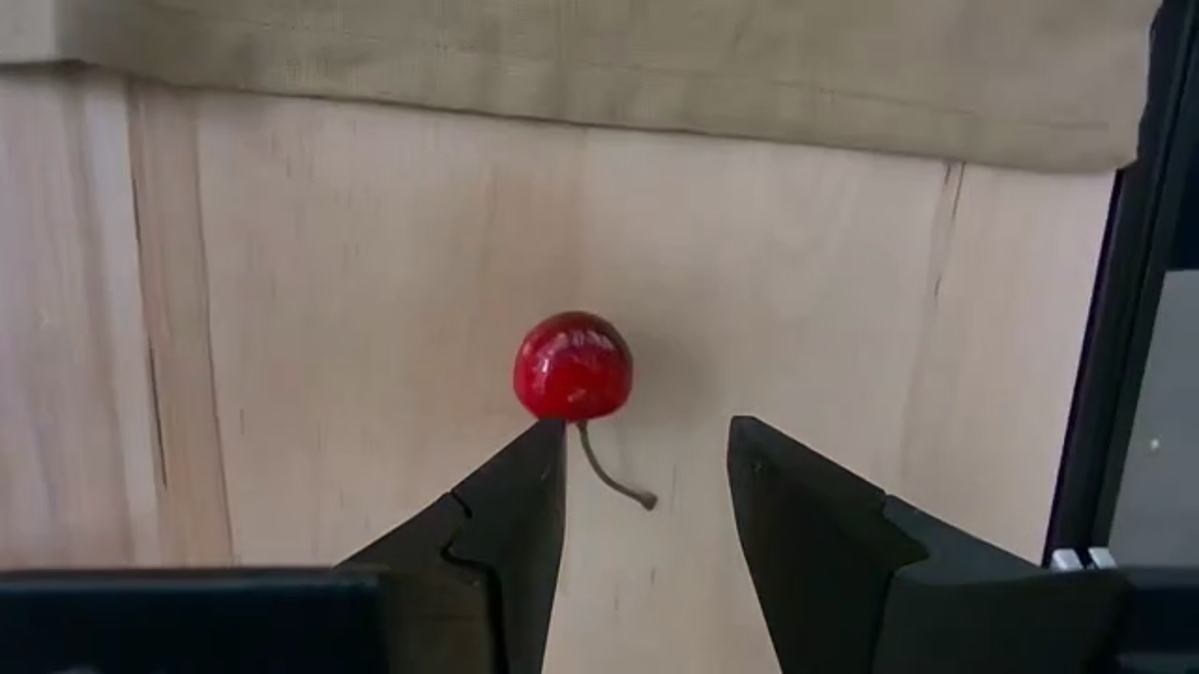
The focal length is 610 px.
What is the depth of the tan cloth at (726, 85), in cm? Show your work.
Physical size ~ 21.5 cm
Edge pixels: (205, 85), (1143, 85)
Apparent size = 1143 - 205 = 938 px
Depth = focal length * physical size / apparent size = 610 * 21.5 / 938 = 14.0 cm
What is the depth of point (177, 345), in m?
0.121
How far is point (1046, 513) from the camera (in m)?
0.173
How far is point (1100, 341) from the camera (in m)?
0.163
